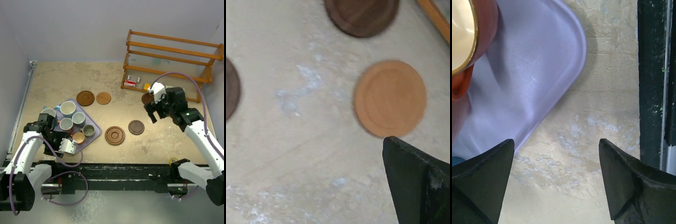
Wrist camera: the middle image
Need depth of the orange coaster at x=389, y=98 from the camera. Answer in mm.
343

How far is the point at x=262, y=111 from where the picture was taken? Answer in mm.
303

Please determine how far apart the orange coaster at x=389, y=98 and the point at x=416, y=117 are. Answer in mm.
42

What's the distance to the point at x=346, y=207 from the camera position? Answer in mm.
342

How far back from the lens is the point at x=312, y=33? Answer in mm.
314

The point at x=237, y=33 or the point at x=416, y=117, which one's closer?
point at x=237, y=33

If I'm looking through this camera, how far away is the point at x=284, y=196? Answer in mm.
318

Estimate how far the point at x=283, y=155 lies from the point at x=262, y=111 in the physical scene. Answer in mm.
55

